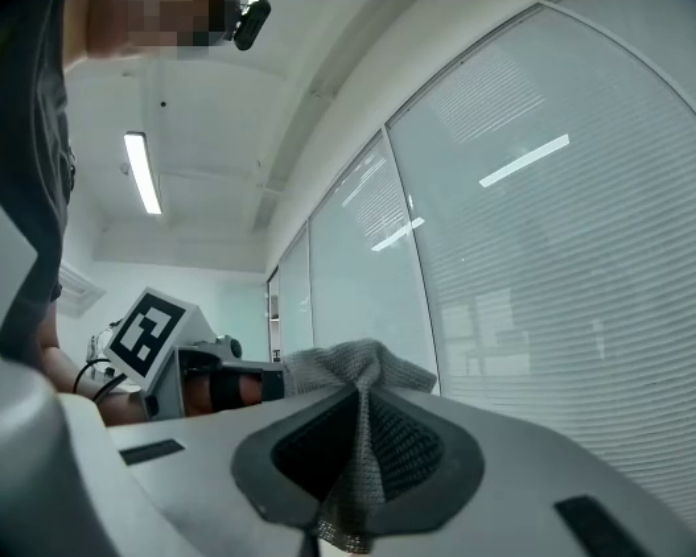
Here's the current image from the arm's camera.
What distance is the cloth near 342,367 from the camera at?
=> Approx. 10.8cm.
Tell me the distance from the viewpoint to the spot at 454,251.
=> Approx. 63.6cm.
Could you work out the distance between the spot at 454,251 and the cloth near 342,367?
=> Approx. 66.4cm.
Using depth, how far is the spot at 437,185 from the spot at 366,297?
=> Approx. 63.5cm.
